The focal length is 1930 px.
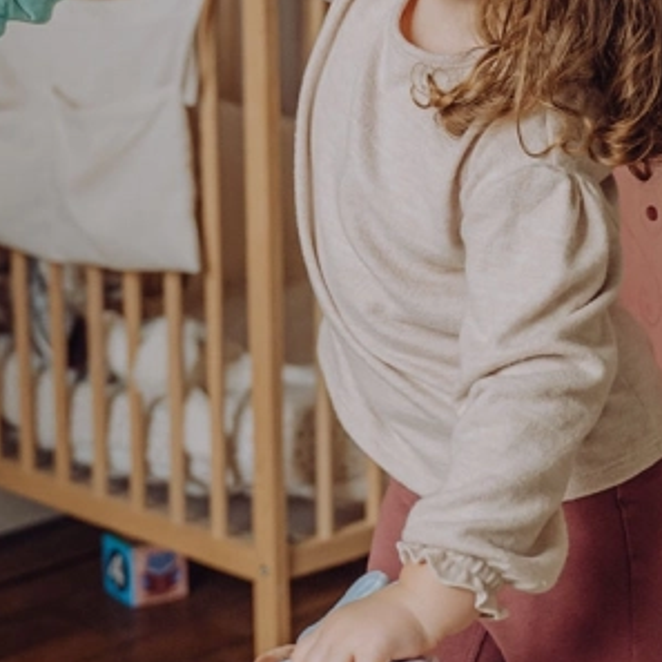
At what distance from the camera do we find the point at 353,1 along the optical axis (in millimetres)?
1160

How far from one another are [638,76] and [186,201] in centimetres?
111

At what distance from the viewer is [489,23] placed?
103 cm

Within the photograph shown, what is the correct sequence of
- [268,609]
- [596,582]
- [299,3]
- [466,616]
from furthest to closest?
1. [299,3]
2. [268,609]
3. [596,582]
4. [466,616]

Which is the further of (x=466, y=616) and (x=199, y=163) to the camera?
(x=199, y=163)

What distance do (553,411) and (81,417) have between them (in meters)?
1.46

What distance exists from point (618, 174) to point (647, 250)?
2.2 inches

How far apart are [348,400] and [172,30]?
3.14ft

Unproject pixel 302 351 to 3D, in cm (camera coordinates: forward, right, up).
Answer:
(242, -4, -2)

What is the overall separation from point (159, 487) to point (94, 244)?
345 millimetres

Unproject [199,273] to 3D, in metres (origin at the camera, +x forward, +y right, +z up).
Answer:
(2.12, -0.14, 0.06)

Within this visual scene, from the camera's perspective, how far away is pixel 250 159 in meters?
2.04

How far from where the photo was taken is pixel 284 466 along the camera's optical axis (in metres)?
2.16

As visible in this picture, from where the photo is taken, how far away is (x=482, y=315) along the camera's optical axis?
1.00m

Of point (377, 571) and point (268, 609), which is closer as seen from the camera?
point (377, 571)

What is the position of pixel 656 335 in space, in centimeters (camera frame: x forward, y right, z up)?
(120, 20, 0)

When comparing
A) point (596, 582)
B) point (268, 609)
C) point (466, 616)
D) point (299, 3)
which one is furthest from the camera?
point (299, 3)

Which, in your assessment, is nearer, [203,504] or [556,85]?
[556,85]

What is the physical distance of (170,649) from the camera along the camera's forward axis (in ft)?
7.37

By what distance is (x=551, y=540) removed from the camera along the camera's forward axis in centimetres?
99

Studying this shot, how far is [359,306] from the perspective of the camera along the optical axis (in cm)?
114

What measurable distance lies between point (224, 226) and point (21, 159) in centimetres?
25

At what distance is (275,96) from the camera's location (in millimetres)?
2028
